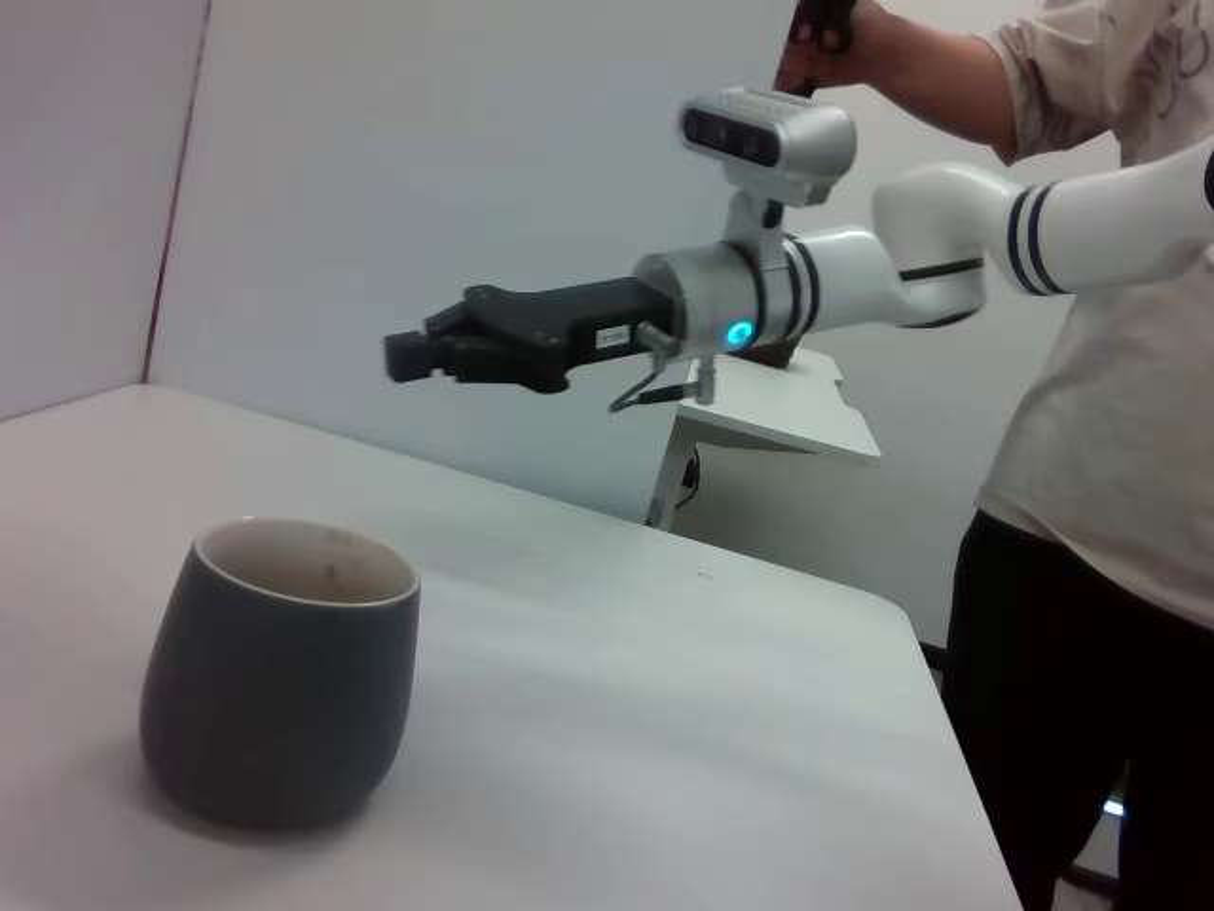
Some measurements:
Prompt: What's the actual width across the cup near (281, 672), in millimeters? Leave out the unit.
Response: 89

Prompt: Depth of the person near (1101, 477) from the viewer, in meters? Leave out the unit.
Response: 0.848

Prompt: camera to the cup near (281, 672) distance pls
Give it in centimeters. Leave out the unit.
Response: 38.0

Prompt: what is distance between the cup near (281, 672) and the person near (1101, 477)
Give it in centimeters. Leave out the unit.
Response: 66.6

